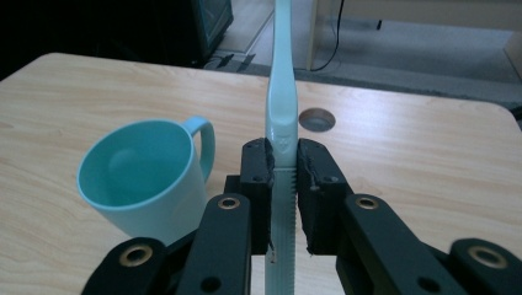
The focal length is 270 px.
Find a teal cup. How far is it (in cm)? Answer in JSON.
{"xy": [144, 172], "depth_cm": 25.1}
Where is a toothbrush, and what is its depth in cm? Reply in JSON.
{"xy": [281, 95], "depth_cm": 9.1}
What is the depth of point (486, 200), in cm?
27.1
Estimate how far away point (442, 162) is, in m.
0.31
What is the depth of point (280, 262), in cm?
9.8
